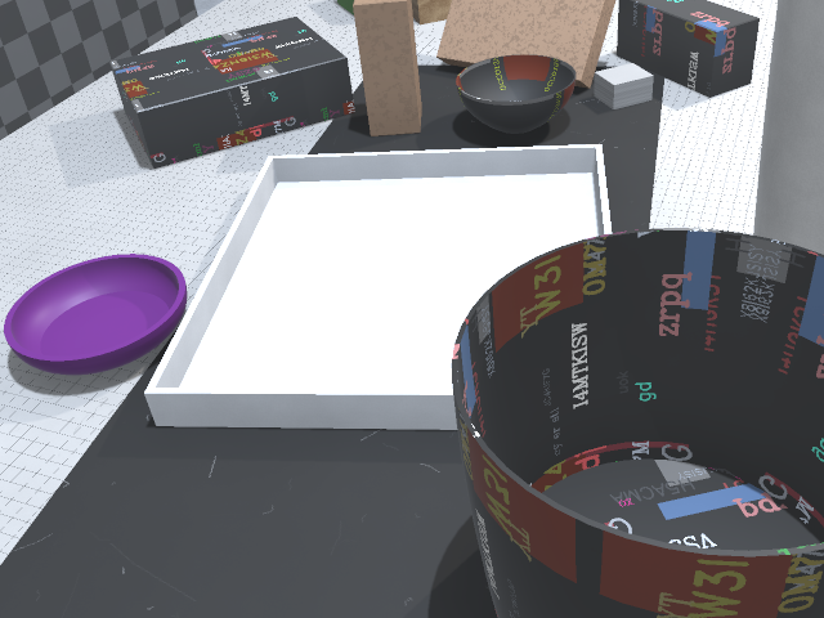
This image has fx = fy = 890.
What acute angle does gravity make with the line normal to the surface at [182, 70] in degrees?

0

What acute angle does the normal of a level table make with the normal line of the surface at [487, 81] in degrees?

61

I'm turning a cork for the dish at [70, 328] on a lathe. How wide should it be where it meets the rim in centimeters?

8.7

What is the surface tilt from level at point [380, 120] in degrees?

90

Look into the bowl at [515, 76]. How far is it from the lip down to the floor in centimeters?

3.1

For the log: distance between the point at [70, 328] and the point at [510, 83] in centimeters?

35.9

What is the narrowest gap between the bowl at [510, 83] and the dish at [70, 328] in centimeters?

23.5

